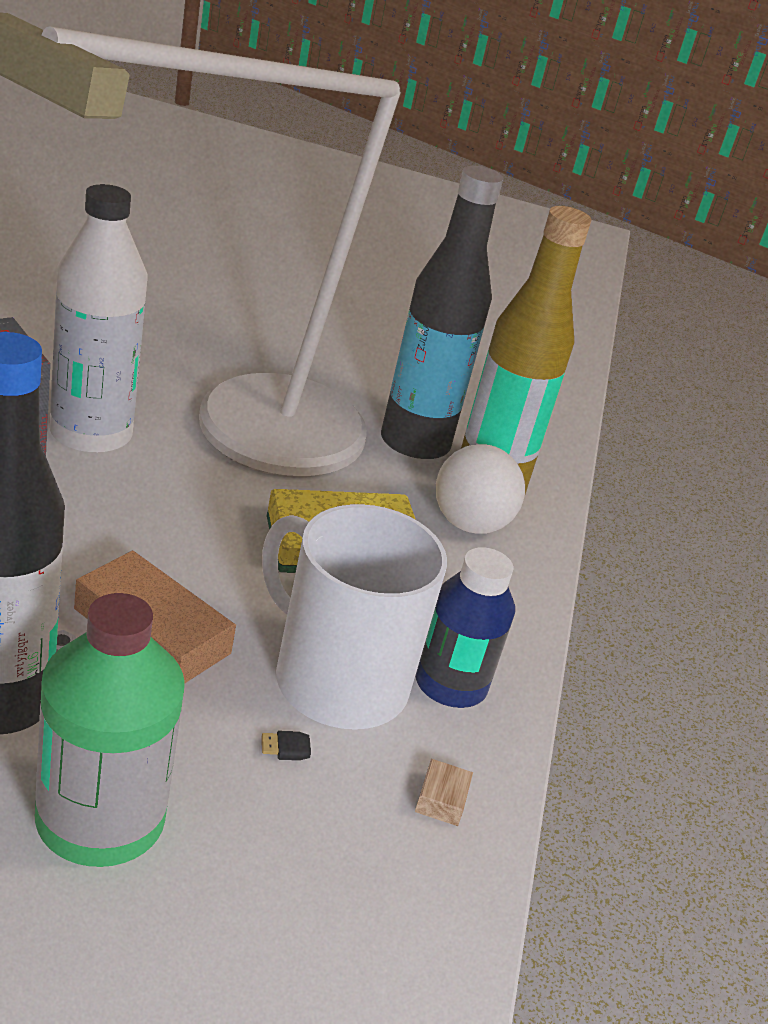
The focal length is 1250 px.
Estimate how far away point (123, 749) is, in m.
0.59
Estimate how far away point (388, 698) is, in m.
0.75
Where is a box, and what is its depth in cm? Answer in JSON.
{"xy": [172, 611], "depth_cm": 77.1}
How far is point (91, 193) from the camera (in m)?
0.84
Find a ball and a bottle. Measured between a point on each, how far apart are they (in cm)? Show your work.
Ball: pixel (480, 489), depth ≈ 90.2 cm
Bottle: pixel (468, 631), depth ≈ 75.3 cm
Offset across the image ≈ 9.0 cm
Depth offset = 90.2 − 75.3 = 14.9 cm
Distance = √(offset across the image² + depth offset²) = √(9.0² + 14.9²) = 17.4 cm
